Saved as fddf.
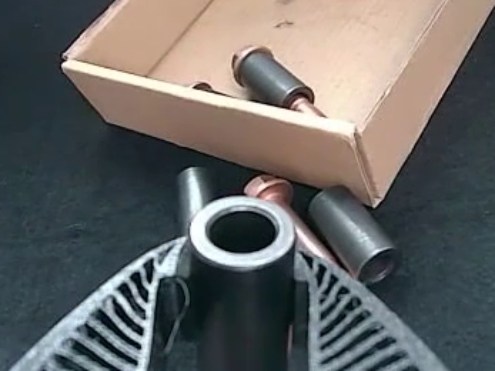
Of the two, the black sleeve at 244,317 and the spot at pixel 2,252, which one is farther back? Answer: The spot at pixel 2,252.
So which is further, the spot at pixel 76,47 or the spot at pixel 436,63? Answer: The spot at pixel 76,47.
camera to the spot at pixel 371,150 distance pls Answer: 219 mm.
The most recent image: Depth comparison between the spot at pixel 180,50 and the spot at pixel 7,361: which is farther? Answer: The spot at pixel 180,50.
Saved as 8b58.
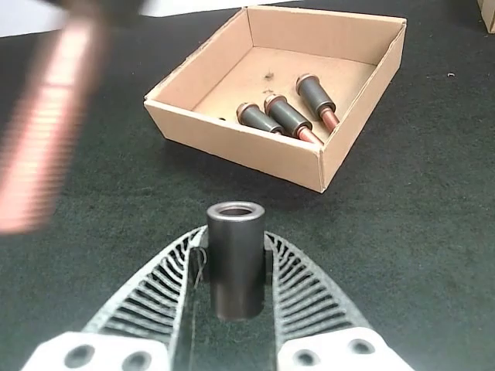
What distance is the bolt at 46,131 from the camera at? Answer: 364 mm.
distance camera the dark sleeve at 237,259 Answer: 111 mm.
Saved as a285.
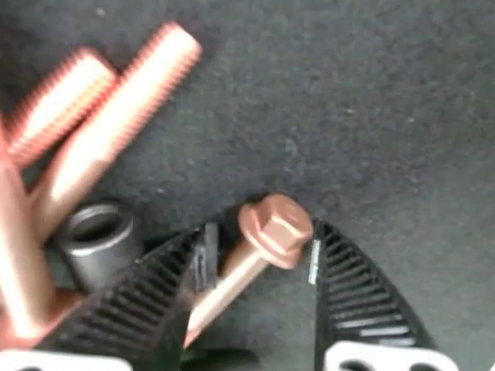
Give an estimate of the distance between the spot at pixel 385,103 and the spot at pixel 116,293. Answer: 84 mm.
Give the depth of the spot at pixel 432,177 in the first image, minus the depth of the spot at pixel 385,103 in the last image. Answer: 121 mm.
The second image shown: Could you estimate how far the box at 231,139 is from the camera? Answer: 242 mm.
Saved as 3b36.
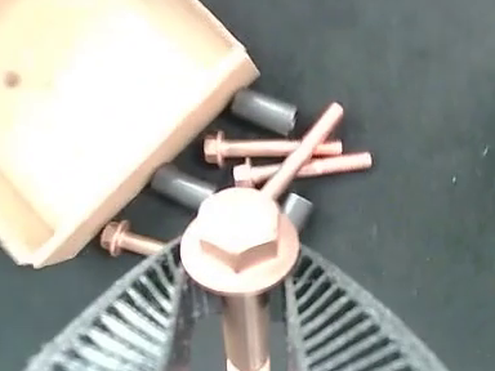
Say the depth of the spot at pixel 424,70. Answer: 320 mm.
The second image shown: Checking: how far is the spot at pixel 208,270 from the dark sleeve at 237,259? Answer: 13 mm.
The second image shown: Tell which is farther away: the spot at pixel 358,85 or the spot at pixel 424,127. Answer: The spot at pixel 358,85.
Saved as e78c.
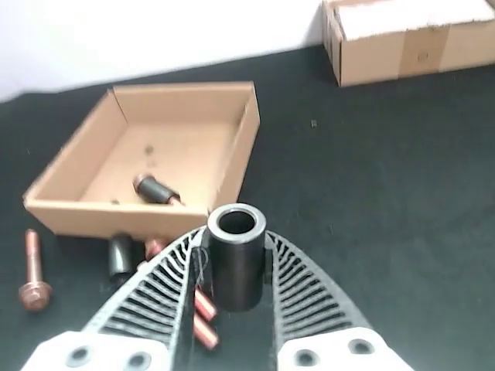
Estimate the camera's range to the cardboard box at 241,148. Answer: 298 mm.
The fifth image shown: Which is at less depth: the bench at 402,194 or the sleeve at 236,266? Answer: The sleeve.
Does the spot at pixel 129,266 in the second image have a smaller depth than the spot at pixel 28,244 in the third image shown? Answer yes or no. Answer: No.
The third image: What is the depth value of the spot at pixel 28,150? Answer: 100 mm.
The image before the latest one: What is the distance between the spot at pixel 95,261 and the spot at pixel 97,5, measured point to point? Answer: 154 mm.
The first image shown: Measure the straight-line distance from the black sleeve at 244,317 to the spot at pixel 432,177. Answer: 142 mm.
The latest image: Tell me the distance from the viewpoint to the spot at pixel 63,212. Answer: 268 mm.
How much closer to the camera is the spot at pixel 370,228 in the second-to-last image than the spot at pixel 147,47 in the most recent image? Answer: 141 mm.
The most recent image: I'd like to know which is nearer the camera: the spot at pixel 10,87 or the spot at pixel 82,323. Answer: The spot at pixel 82,323.
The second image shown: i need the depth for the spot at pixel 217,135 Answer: 249 mm.
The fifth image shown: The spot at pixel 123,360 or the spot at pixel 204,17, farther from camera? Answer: The spot at pixel 204,17.
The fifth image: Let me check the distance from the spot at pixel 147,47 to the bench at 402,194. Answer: 361 mm.
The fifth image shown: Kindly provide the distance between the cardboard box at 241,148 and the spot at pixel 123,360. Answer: 236 mm.
